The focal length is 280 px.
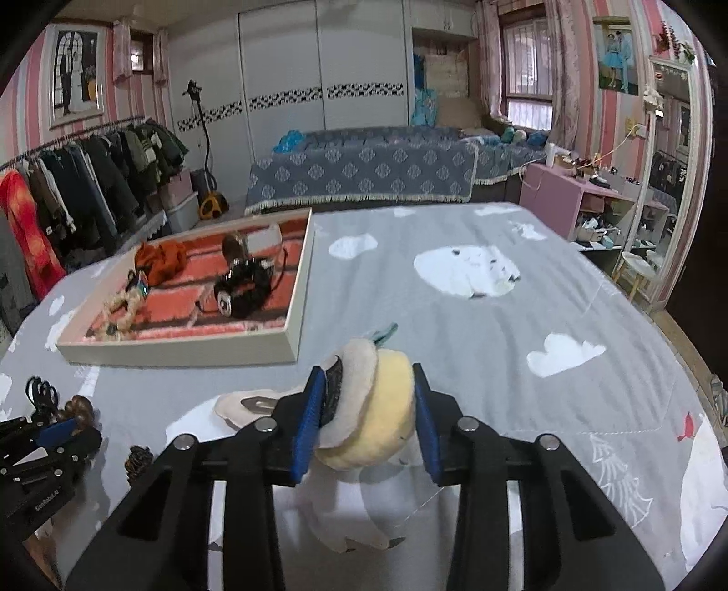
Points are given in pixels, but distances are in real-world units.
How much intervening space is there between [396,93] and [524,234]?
3374 millimetres

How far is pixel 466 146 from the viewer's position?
1375 mm

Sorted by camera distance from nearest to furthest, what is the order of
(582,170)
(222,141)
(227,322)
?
(227,322) → (582,170) → (222,141)

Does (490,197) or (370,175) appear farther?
(490,197)

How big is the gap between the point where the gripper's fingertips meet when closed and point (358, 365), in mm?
29

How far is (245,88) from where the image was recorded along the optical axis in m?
2.405

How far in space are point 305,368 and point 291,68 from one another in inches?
140.53

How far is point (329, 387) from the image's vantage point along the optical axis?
108mm

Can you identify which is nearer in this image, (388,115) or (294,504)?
(294,504)

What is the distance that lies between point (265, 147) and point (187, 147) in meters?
1.069

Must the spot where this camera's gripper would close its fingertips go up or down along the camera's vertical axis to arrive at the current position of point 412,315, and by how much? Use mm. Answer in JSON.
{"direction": "up", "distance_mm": 23}

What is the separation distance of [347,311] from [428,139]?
3.202 m

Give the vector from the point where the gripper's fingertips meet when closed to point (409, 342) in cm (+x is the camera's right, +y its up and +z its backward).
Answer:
(3.2, 0.4, -7.7)

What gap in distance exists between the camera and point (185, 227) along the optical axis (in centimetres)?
245.7

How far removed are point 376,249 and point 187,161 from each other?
3.747 m

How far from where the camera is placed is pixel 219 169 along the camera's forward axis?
2.936 m

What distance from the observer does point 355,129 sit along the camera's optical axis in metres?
2.801

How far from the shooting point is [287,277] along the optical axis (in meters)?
0.295

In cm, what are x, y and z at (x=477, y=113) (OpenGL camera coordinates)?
(145.9, 238.9, -282.2)

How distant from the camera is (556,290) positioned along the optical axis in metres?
0.234

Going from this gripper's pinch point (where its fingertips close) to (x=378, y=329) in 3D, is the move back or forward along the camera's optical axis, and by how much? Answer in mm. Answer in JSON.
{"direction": "forward", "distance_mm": 91}

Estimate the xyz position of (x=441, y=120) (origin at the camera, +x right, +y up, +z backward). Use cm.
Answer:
(95.6, 223.1, -291.1)

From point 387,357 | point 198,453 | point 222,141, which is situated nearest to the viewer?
point 198,453

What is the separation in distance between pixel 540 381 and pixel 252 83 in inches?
145.98

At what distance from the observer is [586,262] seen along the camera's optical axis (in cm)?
25.9

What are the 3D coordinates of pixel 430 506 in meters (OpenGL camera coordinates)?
(0.034, -0.108, -0.113)

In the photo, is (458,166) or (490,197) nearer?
(458,166)
